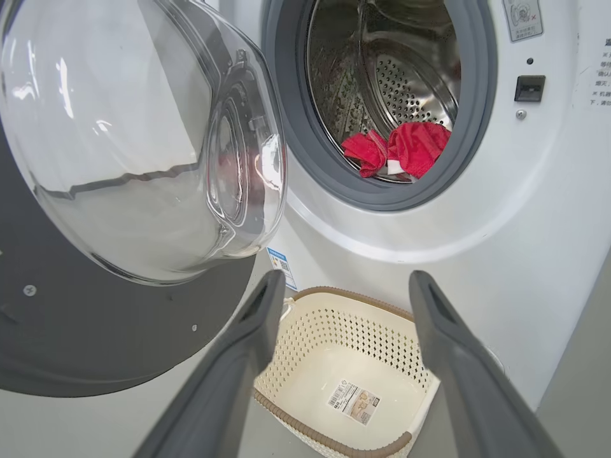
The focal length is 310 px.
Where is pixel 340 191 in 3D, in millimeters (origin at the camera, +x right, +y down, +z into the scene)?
(58, -60, 518)

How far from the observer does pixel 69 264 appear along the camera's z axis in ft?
0.78

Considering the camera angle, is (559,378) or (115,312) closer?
(115,312)

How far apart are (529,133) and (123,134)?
35.4 cm

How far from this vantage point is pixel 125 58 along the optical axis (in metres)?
0.25

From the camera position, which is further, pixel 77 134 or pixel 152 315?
pixel 152 315

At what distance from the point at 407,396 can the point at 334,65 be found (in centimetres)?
70.4

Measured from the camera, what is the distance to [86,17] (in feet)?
0.77

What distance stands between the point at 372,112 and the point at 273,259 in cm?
43.4

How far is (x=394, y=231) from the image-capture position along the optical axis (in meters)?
0.47

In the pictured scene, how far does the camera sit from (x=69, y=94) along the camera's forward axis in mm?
229

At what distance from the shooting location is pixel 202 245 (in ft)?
1.05

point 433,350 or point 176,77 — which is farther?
point 176,77

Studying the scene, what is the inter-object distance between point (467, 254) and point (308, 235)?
1.013 ft

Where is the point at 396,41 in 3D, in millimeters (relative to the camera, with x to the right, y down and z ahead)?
(201, -415, 704)

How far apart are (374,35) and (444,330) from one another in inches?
31.86

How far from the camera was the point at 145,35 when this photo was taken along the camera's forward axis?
264 mm

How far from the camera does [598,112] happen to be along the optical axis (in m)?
0.23

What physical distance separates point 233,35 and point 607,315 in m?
0.81

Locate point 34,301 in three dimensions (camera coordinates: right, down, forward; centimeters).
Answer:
(-17.8, 4.8, 21.4)

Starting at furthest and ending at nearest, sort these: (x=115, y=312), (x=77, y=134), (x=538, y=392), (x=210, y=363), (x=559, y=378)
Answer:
(x=559, y=378), (x=538, y=392), (x=115, y=312), (x=77, y=134), (x=210, y=363)

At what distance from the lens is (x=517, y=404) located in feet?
0.18

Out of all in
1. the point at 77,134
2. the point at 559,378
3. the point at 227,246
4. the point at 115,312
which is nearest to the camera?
the point at 77,134
